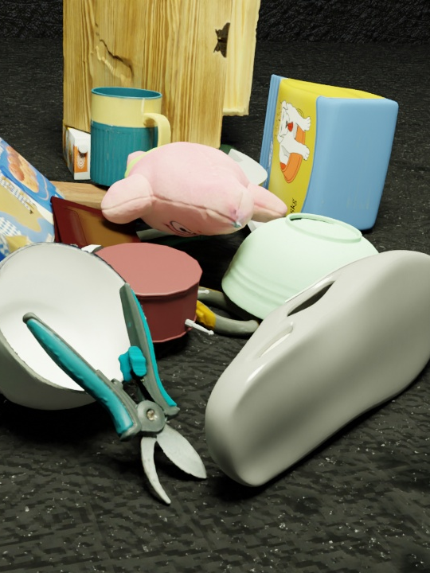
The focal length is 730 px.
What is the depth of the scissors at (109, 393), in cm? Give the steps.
Opposite edges: (29, 312), (168, 504)
Actual size parallel to the image plane ≈ 14.7 cm
Size in pixels = √((168 − 29)² + (504 − 312)²) = 237 px
Distance = focal length × actual size / size in pixels = 730 × 14.7 / 237 = 45.3 cm
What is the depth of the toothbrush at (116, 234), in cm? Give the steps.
Opposite edges: (56, 239), (177, 236)
Actual size parallel to the image plane ≈ 13.1 cm
Size in pixels = √((177 − 56)² + (239 − 236)²) = 121 px
Distance = focal length × actual size / size in pixels = 730 × 13.1 / 121 = 79.0 cm
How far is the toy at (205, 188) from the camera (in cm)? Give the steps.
Opposite edges: (115, 182), (285, 215)
Actual size parallel to the image plane ≈ 16.9 cm
Size in pixels = √((285 − 115)² + (215 − 182)²) = 173 px
Distance = focal length × actual size / size in pixels = 730 × 16.9 / 173 = 71.3 cm
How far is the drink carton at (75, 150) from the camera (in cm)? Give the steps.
Opposite edges: (77, 129), (77, 180)
Actual size parallel to the image plane ≈ 7.4 cm
Size in pixels = 180 − 129 = 51 px
Distance = focal length × actual size / size in pixels = 730 × 7.4 / 51 = 105.9 cm
